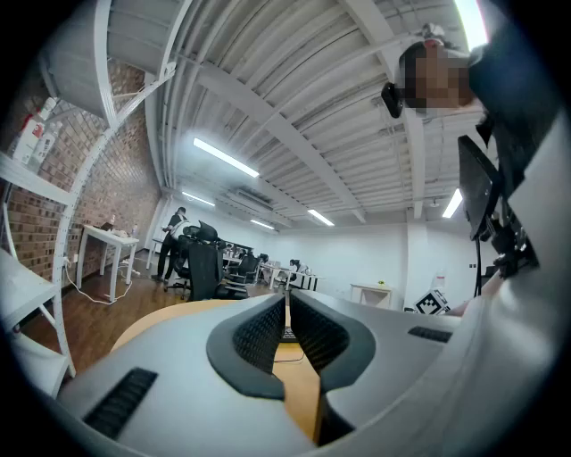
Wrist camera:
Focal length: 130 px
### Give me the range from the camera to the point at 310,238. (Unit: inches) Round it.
205 in

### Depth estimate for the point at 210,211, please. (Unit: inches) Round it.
177 in

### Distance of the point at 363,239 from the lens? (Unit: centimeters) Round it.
393 cm

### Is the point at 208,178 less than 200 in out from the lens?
yes

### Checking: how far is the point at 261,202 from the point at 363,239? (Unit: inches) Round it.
138 in

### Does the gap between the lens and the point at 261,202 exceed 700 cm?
no

